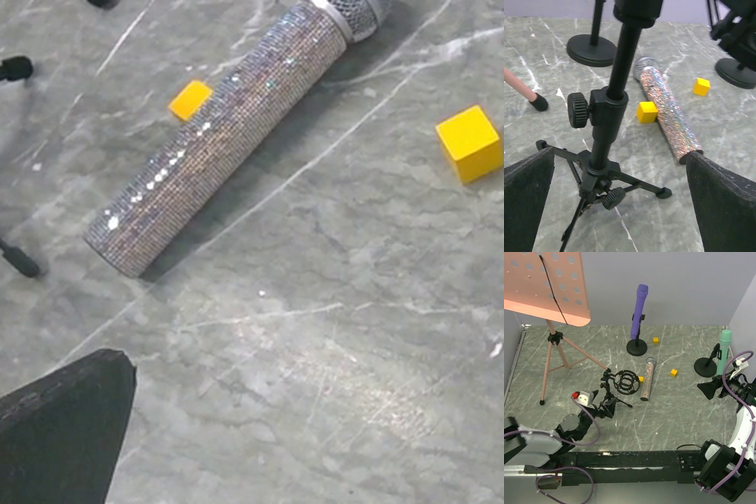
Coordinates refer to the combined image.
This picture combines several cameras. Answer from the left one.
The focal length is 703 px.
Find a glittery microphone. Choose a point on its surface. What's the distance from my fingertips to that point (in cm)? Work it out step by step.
Where the fingertips would meet: pixel (328, 367), depth ~ 14.9 cm
Glittery microphone: pixel (231, 122), depth ~ 38.7 cm
Ahead = object depth - fingertip depth = 38.7 - 14.9 = 23.8 cm
Right of the fingertips ~ -6.2 cm
Down from the fingertips ~ -10.6 cm
Total distance = sqrt(ahead**2 + right**2 + down**2) = sqrt(23.8**2 + (-6.2)**2 + (-10.6)**2) = 26.8 cm
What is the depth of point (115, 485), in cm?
36.1
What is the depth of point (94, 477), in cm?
13.0
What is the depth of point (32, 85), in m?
0.50
